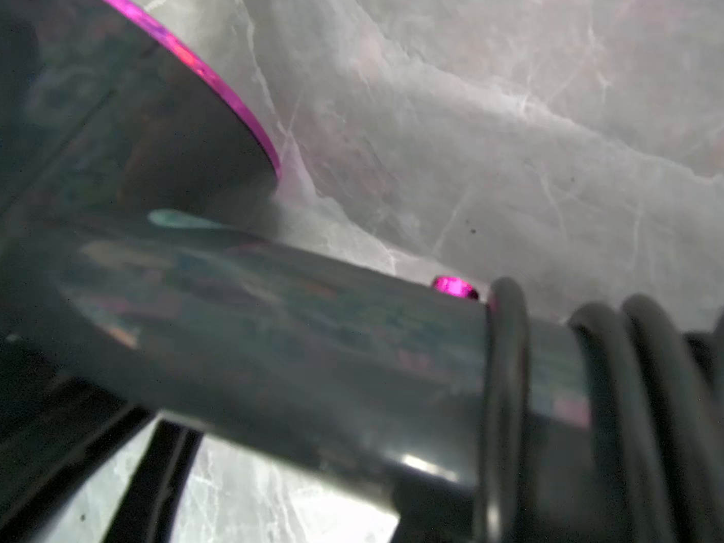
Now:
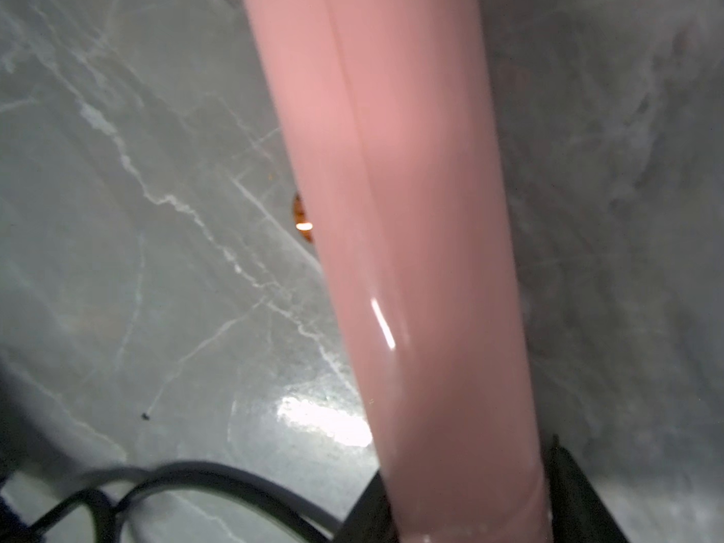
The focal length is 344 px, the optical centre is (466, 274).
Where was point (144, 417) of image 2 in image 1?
out of view
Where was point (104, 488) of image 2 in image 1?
out of view
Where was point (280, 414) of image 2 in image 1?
out of view
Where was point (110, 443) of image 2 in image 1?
out of view
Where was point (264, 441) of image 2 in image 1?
out of view
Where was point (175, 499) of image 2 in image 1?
out of view
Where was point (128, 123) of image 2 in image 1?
out of view
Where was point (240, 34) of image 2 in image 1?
out of view
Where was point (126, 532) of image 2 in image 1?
out of view
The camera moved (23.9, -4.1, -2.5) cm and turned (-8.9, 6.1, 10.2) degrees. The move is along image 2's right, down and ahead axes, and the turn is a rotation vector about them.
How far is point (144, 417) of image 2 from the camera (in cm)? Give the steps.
Match in image 1: out of view, so can't triangulate
Depth ≈ 11.0 cm
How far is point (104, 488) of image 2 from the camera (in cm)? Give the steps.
Match in image 1: out of view, so can't triangulate
Depth ≈ 11.7 cm
